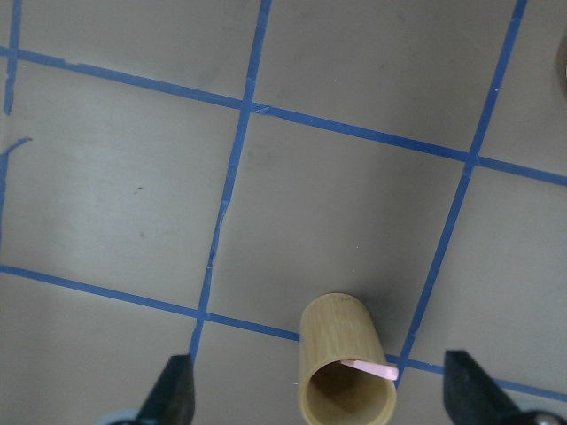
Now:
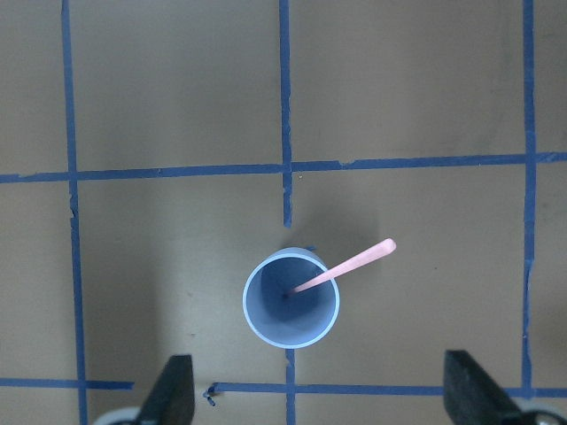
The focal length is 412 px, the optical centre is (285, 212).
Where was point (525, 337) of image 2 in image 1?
[209, 269]
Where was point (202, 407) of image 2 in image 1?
out of view
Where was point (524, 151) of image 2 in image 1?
[241, 97]
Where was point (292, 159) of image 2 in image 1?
[19, 46]
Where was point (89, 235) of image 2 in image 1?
out of view
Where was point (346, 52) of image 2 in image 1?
out of view
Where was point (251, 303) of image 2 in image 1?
out of view
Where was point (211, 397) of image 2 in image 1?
out of view
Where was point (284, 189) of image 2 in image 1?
[8, 75]
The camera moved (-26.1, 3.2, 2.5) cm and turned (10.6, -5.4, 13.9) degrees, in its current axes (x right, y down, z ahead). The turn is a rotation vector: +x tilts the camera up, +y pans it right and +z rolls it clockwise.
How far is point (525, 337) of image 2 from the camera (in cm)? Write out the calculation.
Match in image 1: (209, 269)
Lens distortion: small
Without the rotation = (209, 269) rotated by (-10.6, 5.4, -13.9) degrees = (272, 361)
Disparity in x = 272 − 525 = -253 px
Pixels from centre = 272 − 285 = -13 px
Depth = (focal length × move right − pixels from centre × move ahead) / disparity = (412 × (-26.1) − (-13) × 2.5) / (-253) = (-10753.2 − (-32.5)) / (-253) = -10720.7 / (-253) = 42.4 cm
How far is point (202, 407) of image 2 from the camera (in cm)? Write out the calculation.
Match in image 1: out of view, so can't triangulate
Estimated depth ≈ 45.7 cm
